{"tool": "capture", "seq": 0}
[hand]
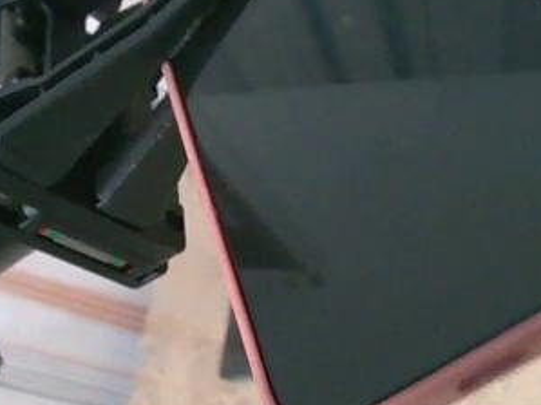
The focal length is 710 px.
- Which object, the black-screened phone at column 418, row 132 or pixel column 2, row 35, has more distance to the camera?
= pixel column 2, row 35
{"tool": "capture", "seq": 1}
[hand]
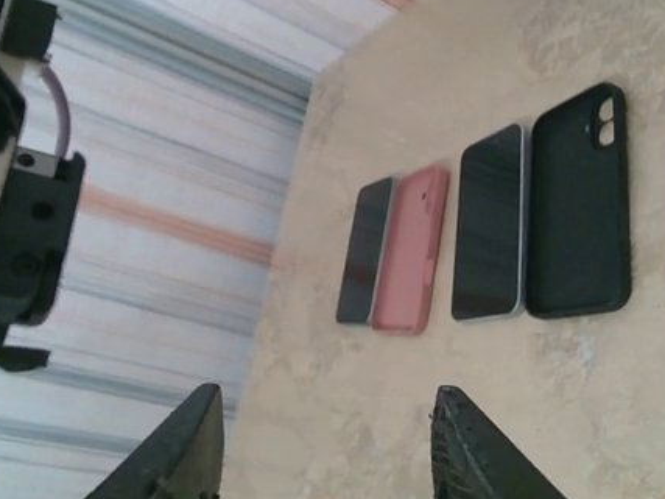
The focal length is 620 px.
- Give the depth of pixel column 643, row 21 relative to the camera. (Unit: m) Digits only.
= 0.391
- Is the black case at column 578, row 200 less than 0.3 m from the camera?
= no
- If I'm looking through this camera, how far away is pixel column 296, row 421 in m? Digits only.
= 0.656
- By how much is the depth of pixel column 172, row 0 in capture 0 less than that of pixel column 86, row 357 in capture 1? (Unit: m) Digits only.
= 0.627
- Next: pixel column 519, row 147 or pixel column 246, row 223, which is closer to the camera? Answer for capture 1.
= pixel column 519, row 147
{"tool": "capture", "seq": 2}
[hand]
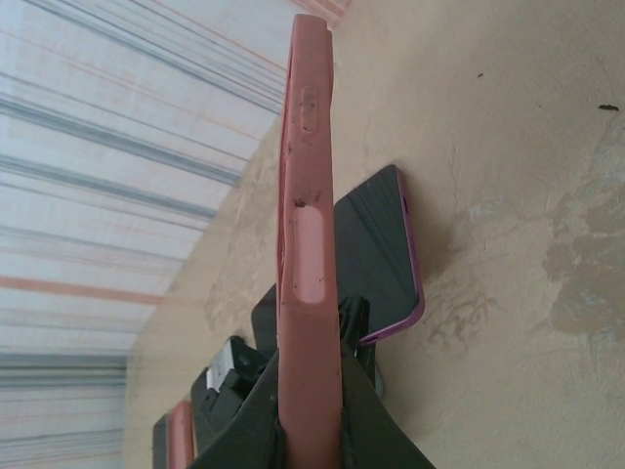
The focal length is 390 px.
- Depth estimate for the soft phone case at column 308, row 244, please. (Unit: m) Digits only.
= 0.074
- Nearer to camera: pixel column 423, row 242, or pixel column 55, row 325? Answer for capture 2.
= pixel column 423, row 242
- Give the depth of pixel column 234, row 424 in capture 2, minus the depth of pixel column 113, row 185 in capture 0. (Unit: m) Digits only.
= -0.128
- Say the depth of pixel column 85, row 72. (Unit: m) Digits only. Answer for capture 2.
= 0.414
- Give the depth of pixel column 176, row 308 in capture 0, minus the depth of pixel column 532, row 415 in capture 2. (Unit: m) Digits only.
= 0.560
